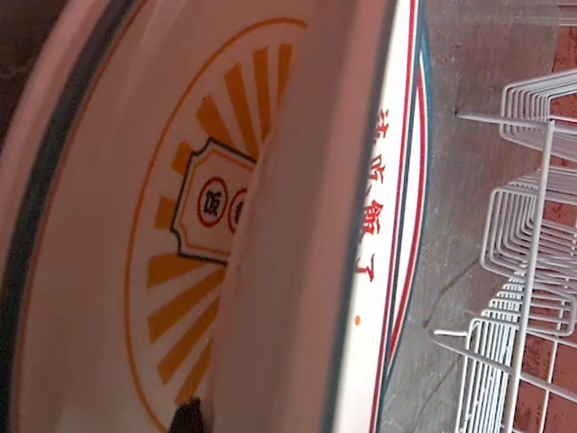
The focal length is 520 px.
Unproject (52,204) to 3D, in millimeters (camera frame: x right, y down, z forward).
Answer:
(-37, -2, 77)

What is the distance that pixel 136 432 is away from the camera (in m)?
0.12

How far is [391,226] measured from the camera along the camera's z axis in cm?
21.4

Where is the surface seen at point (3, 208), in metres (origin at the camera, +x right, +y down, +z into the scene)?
(-0.042, -0.001, 0.073)

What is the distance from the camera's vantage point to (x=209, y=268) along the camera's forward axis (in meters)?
0.14

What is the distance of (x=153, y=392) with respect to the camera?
0.415ft

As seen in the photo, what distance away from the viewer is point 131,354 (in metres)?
0.12

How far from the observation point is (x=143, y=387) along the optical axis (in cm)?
12.3

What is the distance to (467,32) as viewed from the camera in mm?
358

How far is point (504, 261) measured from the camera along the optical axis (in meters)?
0.41

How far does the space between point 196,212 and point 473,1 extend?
11.92 inches

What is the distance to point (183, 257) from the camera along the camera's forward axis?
13.0 centimetres

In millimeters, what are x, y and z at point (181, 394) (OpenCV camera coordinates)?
(-28, 41, 137)
